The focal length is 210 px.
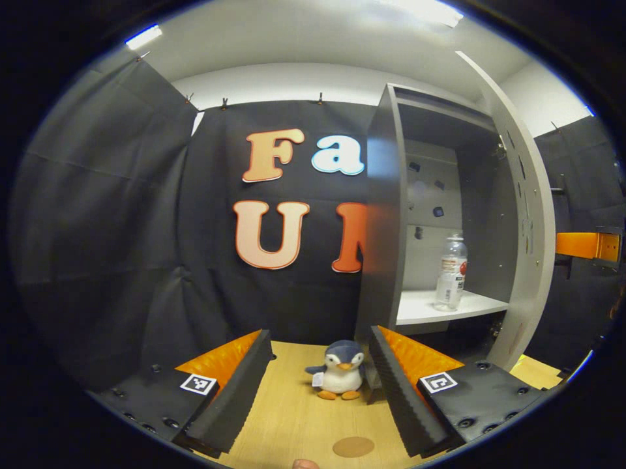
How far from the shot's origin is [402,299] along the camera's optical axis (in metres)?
0.545

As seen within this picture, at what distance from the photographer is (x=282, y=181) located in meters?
0.878

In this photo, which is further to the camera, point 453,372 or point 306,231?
point 306,231

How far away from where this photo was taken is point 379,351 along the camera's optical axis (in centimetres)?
11.0

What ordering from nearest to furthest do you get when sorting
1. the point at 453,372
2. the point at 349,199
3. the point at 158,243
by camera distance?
the point at 453,372 < the point at 158,243 < the point at 349,199

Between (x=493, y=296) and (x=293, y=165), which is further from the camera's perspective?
(x=293, y=165)

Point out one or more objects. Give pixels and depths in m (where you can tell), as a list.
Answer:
- cabinet [381,215]: 0.509 m
- bench [306,416]
- door [528,221]

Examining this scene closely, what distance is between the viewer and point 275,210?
876mm

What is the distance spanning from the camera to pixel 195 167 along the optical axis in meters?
0.775

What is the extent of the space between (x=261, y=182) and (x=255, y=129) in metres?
0.331

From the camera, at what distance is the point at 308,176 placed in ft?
2.883

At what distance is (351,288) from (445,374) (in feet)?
2.757

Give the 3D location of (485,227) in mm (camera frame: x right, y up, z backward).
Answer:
(548, 31, -506)

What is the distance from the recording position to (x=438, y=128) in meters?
0.506

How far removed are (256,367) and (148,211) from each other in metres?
0.736

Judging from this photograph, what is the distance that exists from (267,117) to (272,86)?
322 millimetres

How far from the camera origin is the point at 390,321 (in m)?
0.365

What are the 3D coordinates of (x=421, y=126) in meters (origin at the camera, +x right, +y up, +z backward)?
(0.339, 0.397, -0.522)
